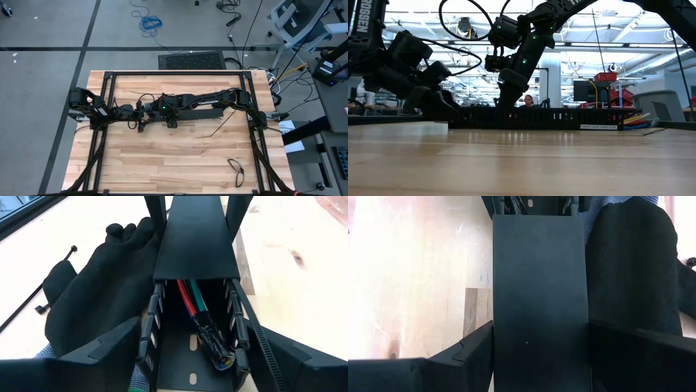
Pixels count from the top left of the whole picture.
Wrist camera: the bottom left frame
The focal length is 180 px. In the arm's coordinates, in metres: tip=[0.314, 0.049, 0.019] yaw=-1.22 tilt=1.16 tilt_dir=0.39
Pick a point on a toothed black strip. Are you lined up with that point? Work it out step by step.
Toothed black strip: pixel (267, 348)
Going straight down, the gripper lands at: (192, 344)
Gap right in the picture ≈ 0.032 m
Gap up in the picture ≈ -0.027 m
Picture right, in the arm's axes = (cos(yaw), sin(yaw)) = (cos(-1.22), sin(-1.22)) = (0.344, -0.939)
Picture up, in the arm's axes = (-sin(yaw), cos(yaw)) = (0.939, 0.344)
Move = gap right · picture right + gap up · picture up = 0.032 · (0.344, -0.939) + (-0.027) · (0.939, 0.344) = (-0.014, -0.039) m
Goal = tip + move = (0.314, 0.049) + (-0.014, -0.039) = (0.300, 0.010) m
Length of the move = √((-0.014)² + (-0.039)²) = 0.041 m
Lined up (within 0.02 m)? 0.041 ≥ 0.02, so no
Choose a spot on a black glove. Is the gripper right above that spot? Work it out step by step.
Black glove: pixel (93, 305)
Going straight down, the gripper lands at: (192, 344)
Gap right in the picture ≈ -0.076 m
Gap up in the picture ≈ 0.030 m
Picture right, in the arm's axes = (cos(yaw), sin(yaw)) = (cos(-1.22), sin(-1.22)) = (0.344, -0.939)
Picture up, in the arm's axes = (-sin(yaw), cos(yaw)) = (0.939, 0.344)
Move = gap right · picture right + gap up · picture up = -0.076 · (0.344, -0.939) + 0.030 · (0.939, 0.344) = (0.002, 0.082) m
Goal = tip + move = (0.314, 0.049) + (0.002, 0.082) = (0.316, 0.131) m
Length of the move = √(0.002² + 0.082²) = 0.082 m
Lined up (within 0.02 m)? 0.082 ≥ 0.02, so no
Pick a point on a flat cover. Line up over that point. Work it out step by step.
Flat cover: pixel (194, 240)
Going straight down, the gripper lands at: (192, 344)
Gap right in the picture ≈ 0.006 m
Gap up in the picture ≈ 0.058 m
Picture right, in the arm's axes = (cos(yaw), sin(yaw)) = (cos(-1.22), sin(-1.22)) = (0.344, -0.939)
Picture up, in the arm's axes = (-sin(yaw), cos(yaw)) = (0.939, 0.344)
Move = gap right · picture right + gap up · picture up = 0.006 · (0.344, -0.939) + 0.058 · (0.939, 0.344) = (0.057, 0.014) m
Goal = tip + move = (0.314, 0.049) + (0.057, 0.014) = (0.371, 0.063) m
Length of the move = √(0.057² + 0.014²) = 0.059 m
Lined up to begin with (within 0.02 m)? 0.059 ≥ 0.02, so no
